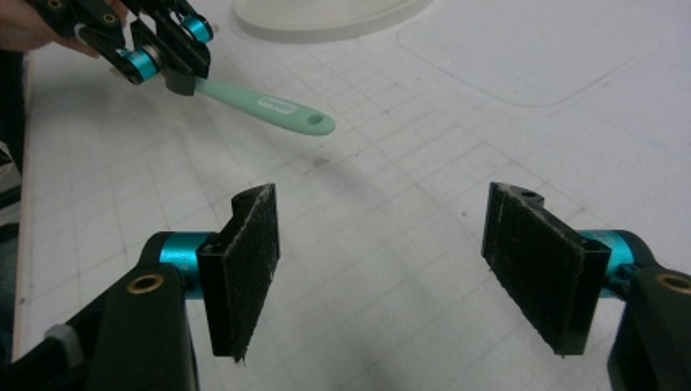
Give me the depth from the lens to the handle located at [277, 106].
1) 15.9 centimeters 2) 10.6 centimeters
1
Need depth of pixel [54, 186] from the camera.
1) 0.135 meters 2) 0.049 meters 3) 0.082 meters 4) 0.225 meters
4
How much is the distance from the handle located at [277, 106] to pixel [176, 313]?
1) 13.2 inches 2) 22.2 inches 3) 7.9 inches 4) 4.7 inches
4
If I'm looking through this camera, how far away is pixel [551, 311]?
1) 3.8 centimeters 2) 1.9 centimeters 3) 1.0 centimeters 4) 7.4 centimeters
4
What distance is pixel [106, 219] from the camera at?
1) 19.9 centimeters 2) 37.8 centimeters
1
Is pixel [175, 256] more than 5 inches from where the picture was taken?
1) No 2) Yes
1
